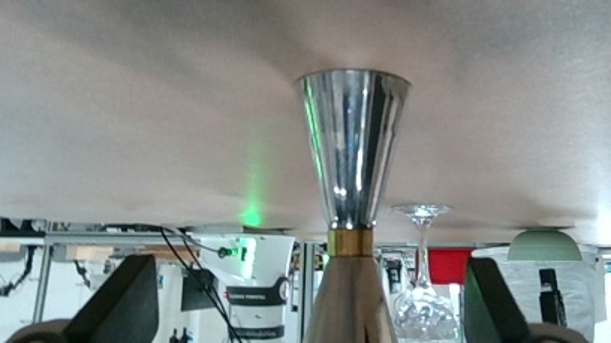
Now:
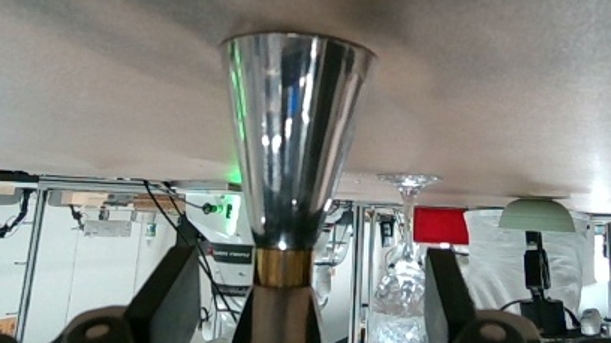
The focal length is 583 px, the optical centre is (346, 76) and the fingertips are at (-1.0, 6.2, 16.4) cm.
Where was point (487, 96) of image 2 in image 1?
[494, 111]
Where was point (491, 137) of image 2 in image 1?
[498, 156]
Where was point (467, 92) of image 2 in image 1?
[478, 108]
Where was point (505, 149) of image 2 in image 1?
[511, 169]
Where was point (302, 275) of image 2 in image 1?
[366, 248]
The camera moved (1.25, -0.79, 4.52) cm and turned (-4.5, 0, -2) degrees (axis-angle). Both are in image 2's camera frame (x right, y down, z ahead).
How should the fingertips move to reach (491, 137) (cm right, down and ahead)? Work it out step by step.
Same point in image 1: (498, 156)
Lens distortion: small
Without the rotation = (498, 156) rotated by (4.5, 0, 2) degrees = (495, 115)
Shift in y = 115 - 137 = -22 px
Pixels from centre = 115 - 76 = 39 px
Depth = (focal length × move down - pixels from centre × move ahead) / shift = (583 × (-0.79) - 39 × 4.52) / (-22) = (-460.57 - 176.28) / (-22) = -636.85 / (-22) = 28.9 cm
Right of the camera = (x - centre x) × depth / focal length = (491 - 346) × 28.9 / 583 = 7.2 cm
Down from the camera = (y - centre y) × depth / focal length = (137 - 76) × 28.9 / 583 = 3.0 cm
Offset = (right, down, depth) - fingertips = (7.2, 3.0, 28.9) - (-1.0, 6.2, 16.4) = (8.2, -3.2, 12.5) cm
Is that point where the fingertips would close? no
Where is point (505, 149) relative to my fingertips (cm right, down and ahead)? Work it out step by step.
Same point in image 1: (511, 169)
Lens distortion: small
Without the rotation = (511, 169) rotated by (4.5, 0, 2) degrees = (507, 128)
Shift in y = 128 - 149 = -21 px
Pixels from centre = 128 - 76 = 52 px
Depth = (focal length × move down - pixels from centre × move ahead) / shift = (583 × (-0.79) - 52 × 4.52) / (-21) = (-460.57 - 235.04) / (-21) = -695.61 / (-21) = 33.1 cm
Right of the camera = (x - centre x) × depth / focal length = (505 - 346) × 33.1 / 583 = 9.0 cm
Down from the camera = (y - centre y) × depth / focal length = (149 - 76) × 33.1 / 583 = 4.1 cm
Offset = (right, down, depth) - fingertips = (9.0, 4.1, 33.1) - (-1.0, 6.2, 16.4) = (10.0, -2.1, 16.7) cm
Is that point where the fingertips would close? no
